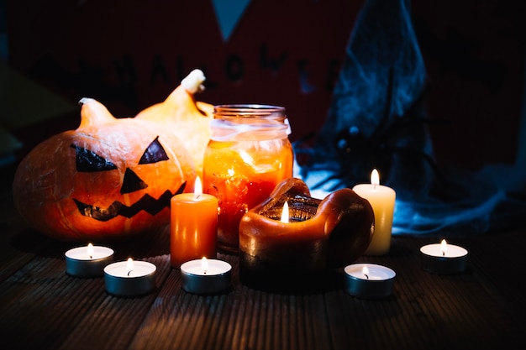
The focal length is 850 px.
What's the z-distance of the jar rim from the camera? The jar rim sits about 28.3 inches away.
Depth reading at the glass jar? I'd say 27.9 inches.
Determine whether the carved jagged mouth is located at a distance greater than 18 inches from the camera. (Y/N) Y
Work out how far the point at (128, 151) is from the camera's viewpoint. Estimated at 28.7 inches.
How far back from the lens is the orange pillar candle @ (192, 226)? It's about 26.6 inches away.
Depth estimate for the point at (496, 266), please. I'd say 27.8 inches.
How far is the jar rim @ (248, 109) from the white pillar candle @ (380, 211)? I get 5.6 inches.
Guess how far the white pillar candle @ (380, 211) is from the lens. Maybe 28.5 inches.
